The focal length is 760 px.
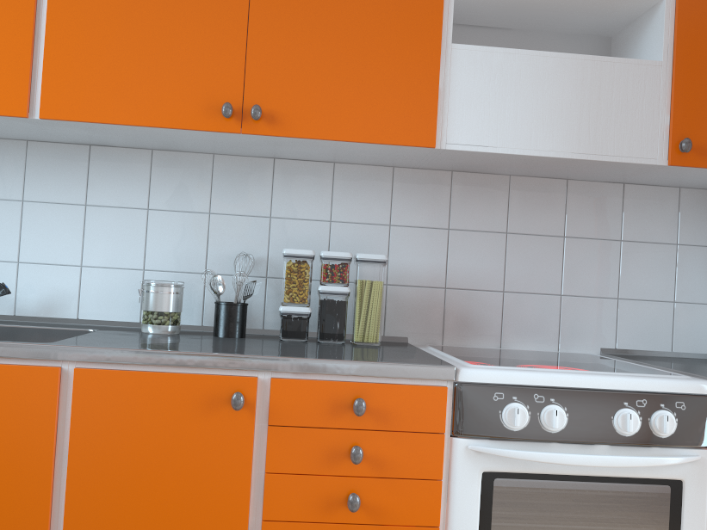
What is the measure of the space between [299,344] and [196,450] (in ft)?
1.56

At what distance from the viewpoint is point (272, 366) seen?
66.3 inches

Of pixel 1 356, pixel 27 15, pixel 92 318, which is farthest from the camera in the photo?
pixel 92 318

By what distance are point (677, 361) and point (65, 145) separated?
1.95 meters

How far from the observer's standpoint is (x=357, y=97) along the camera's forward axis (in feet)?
6.66

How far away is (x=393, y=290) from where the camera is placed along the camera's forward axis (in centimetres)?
239

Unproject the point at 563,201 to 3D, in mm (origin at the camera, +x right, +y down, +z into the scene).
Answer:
(670, -202, 2445)

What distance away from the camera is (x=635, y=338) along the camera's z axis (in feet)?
8.06

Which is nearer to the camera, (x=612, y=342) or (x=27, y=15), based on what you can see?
(x=27, y=15)

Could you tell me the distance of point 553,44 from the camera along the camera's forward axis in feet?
8.08

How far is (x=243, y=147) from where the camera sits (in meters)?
2.21

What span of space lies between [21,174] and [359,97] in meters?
1.07

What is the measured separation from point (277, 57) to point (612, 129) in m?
0.93

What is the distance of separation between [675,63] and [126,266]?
1686 mm

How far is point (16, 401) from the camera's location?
163 cm

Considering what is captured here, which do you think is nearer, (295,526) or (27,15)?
(295,526)

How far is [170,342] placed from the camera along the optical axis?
1889mm

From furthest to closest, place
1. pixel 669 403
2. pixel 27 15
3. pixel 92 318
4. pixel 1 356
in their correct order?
pixel 92 318 > pixel 27 15 > pixel 669 403 > pixel 1 356

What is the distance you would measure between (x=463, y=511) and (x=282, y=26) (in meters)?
1.30

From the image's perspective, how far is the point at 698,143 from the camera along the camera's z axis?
6.93ft

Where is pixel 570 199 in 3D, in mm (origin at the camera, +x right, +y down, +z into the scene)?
(693, -210, 2448)

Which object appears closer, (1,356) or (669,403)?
(1,356)

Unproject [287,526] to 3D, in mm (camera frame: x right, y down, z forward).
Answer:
(-146, 576, 1679)
